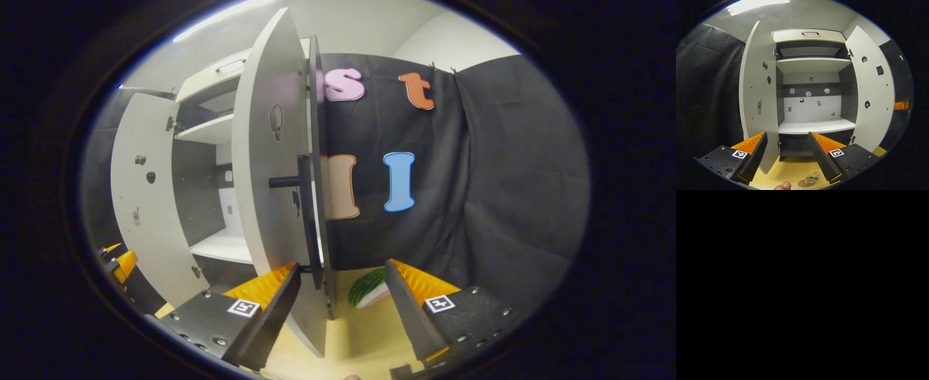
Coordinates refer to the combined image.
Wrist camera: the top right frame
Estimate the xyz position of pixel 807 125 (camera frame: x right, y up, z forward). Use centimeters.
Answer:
(4.2, -22.3, 52.6)

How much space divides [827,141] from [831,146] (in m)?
0.014

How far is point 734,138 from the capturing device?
49.2 cm

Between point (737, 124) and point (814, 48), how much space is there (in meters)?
0.982

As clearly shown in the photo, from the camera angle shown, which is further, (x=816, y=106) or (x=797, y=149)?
(x=816, y=106)

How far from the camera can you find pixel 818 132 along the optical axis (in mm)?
408

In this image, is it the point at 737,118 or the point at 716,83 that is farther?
the point at 737,118

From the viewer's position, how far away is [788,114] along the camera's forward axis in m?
0.666

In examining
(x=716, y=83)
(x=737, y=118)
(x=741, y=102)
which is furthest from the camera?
(x=737, y=118)

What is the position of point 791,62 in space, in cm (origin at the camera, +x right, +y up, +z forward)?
(-5.7, 22.1, 46.6)

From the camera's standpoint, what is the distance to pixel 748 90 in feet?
0.570

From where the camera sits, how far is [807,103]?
67.8 centimetres

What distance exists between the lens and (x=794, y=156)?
0.396m

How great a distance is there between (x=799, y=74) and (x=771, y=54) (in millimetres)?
362

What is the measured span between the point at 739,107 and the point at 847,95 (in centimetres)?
63.6

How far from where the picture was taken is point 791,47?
500 millimetres

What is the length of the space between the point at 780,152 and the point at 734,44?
1.084 metres

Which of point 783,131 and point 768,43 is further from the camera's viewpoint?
point 783,131

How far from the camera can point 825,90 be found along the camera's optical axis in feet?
2.262

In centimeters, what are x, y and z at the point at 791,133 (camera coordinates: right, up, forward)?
(-4.7, -23.0, 39.9)

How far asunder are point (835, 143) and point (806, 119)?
593mm

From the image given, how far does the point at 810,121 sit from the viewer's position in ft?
1.961

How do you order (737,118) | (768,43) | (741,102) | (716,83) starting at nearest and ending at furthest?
1. (741,102)
2. (768,43)
3. (716,83)
4. (737,118)
